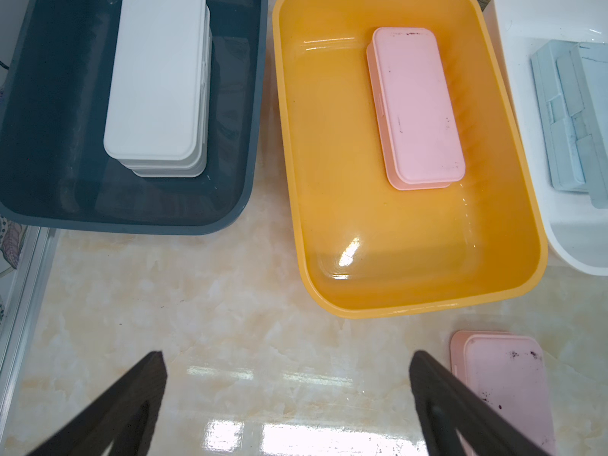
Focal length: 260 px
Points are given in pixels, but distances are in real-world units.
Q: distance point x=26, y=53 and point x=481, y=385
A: roughly 54.4 cm
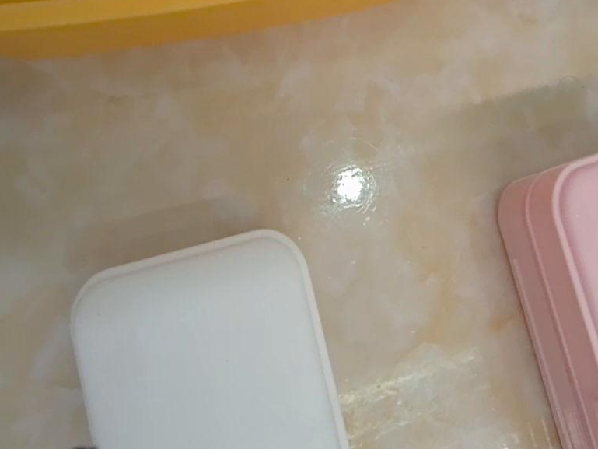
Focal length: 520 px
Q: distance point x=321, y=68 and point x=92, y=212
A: roughly 11.8 cm
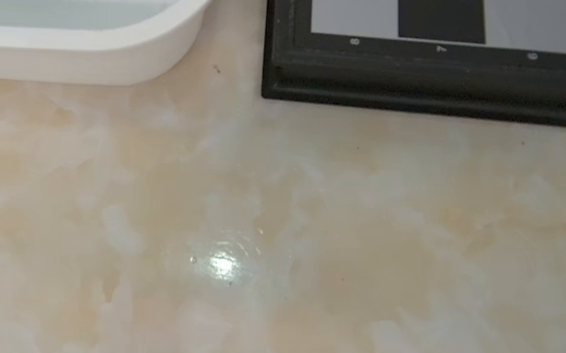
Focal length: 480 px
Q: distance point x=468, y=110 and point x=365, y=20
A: roughly 7.0 cm
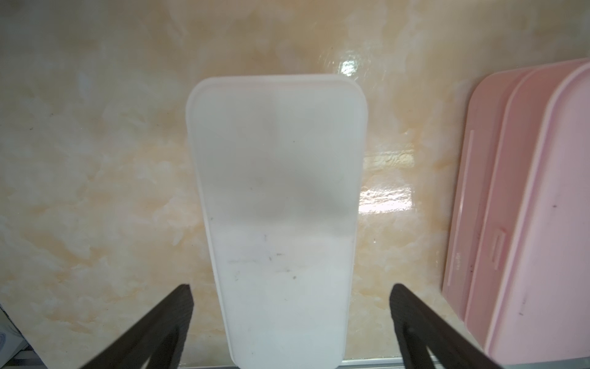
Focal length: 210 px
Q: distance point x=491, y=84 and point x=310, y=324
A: roughly 18.8 cm
